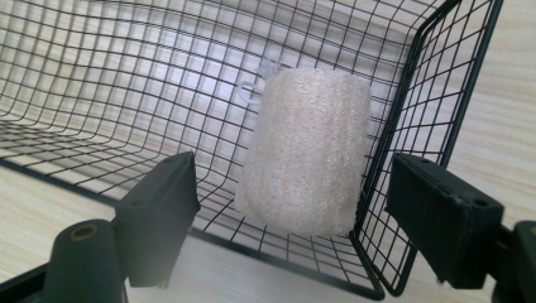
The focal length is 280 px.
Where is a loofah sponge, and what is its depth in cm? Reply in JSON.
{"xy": [298, 191], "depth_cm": 12.5}
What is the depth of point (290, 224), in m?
0.125
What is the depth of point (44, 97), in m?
0.214
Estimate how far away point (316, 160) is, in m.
0.126
